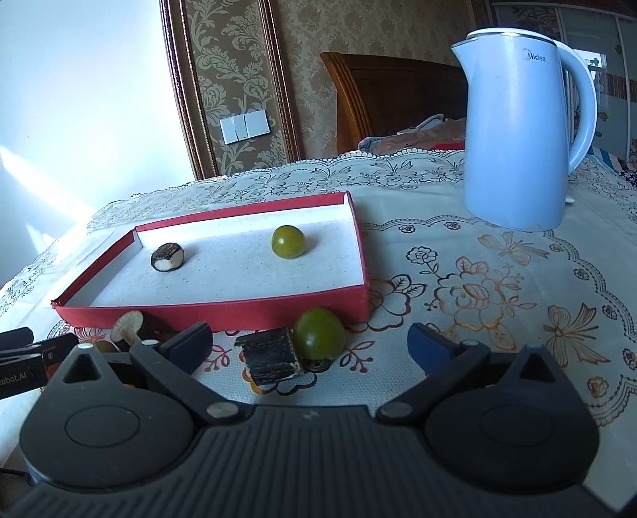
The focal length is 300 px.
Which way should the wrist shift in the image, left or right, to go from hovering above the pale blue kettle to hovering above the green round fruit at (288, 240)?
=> left
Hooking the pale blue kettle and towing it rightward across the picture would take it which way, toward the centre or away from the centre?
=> away from the centre
